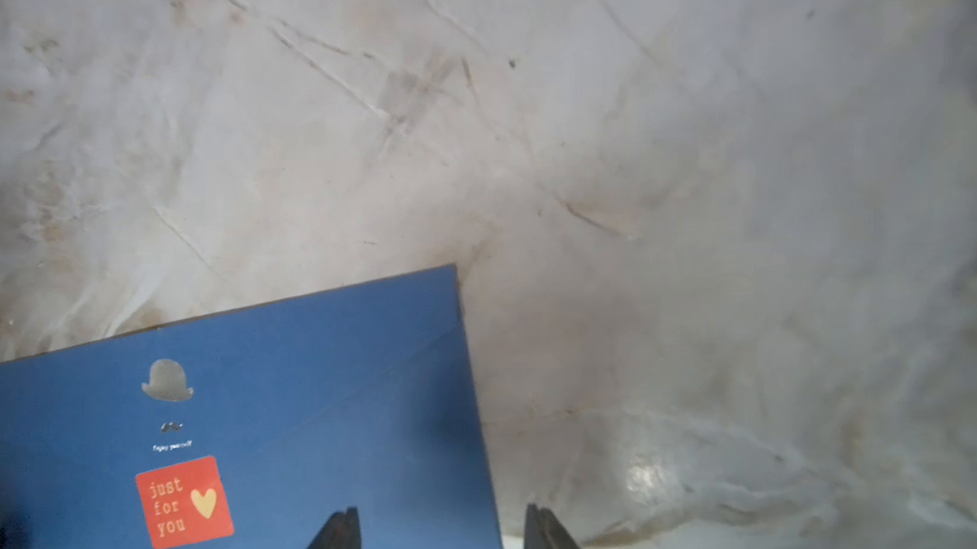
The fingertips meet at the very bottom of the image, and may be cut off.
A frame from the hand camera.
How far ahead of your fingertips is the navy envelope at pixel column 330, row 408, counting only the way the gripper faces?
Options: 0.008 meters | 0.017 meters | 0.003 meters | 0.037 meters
0.037 meters
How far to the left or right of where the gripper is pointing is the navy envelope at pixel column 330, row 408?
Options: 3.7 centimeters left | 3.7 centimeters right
3.7 centimeters left
